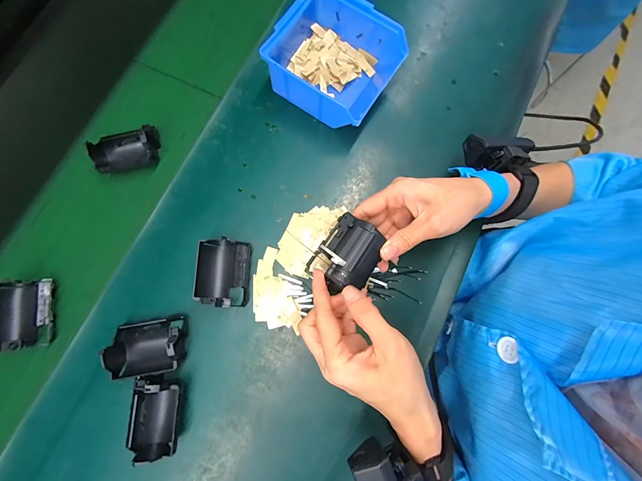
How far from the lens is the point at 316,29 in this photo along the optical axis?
15.63 inches

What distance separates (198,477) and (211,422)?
2.00 inches

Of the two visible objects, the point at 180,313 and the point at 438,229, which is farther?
the point at 180,313

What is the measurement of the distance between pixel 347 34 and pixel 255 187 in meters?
0.230

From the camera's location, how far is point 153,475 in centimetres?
31.4

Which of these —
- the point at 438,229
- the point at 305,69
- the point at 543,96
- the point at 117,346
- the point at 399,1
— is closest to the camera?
the point at 438,229

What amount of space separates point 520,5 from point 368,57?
0.842 ft

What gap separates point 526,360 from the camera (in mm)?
221

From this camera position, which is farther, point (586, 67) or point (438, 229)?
point (586, 67)

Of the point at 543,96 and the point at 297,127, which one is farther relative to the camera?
the point at 543,96

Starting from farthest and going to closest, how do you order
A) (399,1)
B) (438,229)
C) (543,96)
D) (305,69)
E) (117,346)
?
(543,96) → (399,1) → (305,69) → (117,346) → (438,229)

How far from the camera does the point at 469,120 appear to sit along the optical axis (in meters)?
0.398

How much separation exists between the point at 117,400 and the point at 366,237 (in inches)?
12.08

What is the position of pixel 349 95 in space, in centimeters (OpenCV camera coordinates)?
(3.6, -18.5, 39.5)

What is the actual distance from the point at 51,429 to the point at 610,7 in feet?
4.447

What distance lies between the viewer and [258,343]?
1.112ft

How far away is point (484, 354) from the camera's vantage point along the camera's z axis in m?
0.260

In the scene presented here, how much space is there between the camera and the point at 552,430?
0.621 ft

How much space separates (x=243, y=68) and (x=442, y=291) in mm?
376

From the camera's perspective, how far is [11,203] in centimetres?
50.7

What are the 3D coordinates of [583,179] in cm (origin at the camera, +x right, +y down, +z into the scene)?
(28.6, -6.6, 33.7)

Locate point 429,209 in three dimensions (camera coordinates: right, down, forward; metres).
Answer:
(0.100, -0.029, 0.285)

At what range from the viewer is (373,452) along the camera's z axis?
0.242 m
